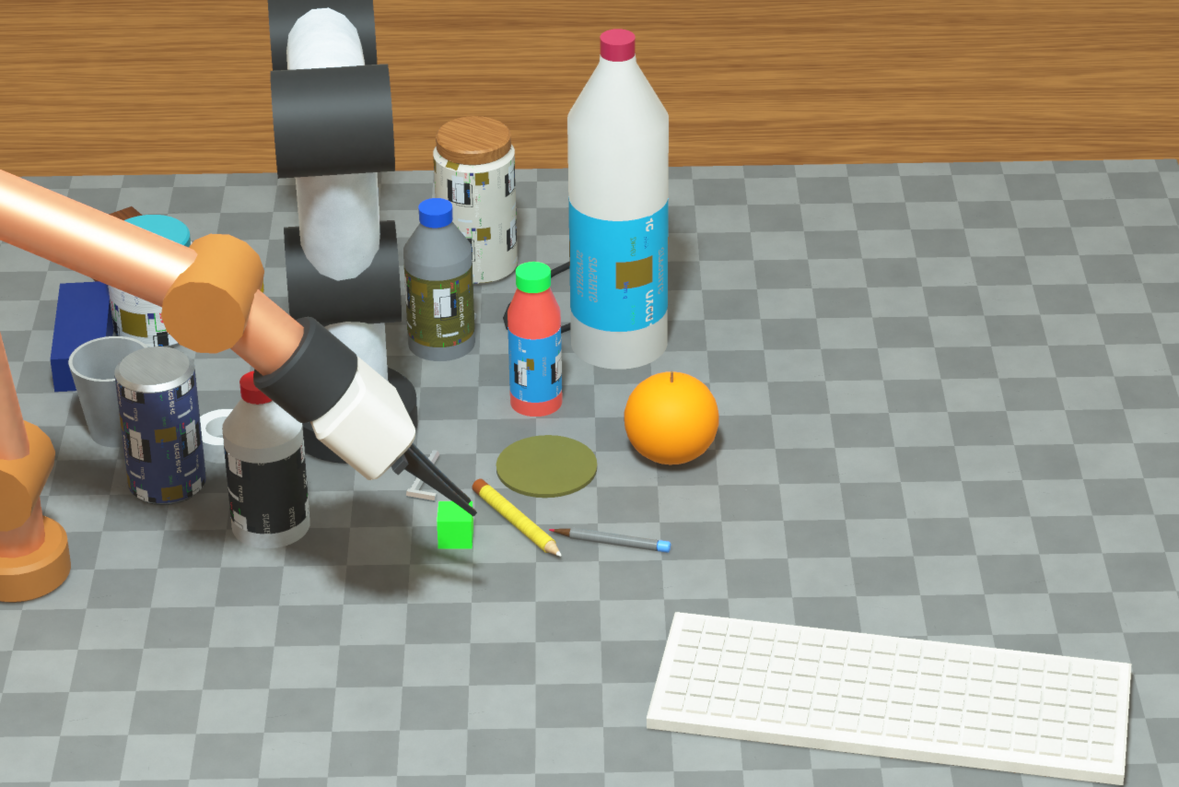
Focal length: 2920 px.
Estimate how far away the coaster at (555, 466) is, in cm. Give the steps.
Physical size ≈ 8.5 cm
Edges: (496, 466), (596, 466)
Size in pixels = 596 - 496 = 100 px
Depth = focal length · physical size / size in pixels = 2920 · 8.5 / 100 = 248.2 cm
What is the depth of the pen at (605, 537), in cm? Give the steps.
Physical size ≈ 10.2 cm
Edges: (549, 529), (669, 547)
Size in pixels = √((669 - 549)² + (547 - 529)²) = 121 px
Depth = focal length · physical size / size in pixels = 2920 · 10.2 / 121 = 246.1 cm
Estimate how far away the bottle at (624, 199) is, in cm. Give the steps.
Physical size ≈ 8.7 cm
Edges: (568, 199), (668, 199)
Size in pixels = 668 - 568 = 100 px
Depth = focal length · physical size / size in pixels = 2920 · 8.7 / 100 = 254.0 cm
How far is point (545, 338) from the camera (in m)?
2.524
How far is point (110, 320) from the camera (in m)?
2.663
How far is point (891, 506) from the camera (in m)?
2.453
